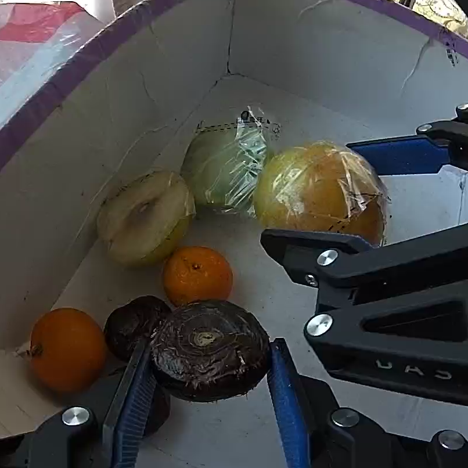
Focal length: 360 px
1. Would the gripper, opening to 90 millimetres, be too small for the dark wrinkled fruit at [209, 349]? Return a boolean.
False
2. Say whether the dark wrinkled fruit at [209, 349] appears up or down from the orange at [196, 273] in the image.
Down.
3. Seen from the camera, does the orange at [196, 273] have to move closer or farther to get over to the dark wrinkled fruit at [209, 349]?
Closer.
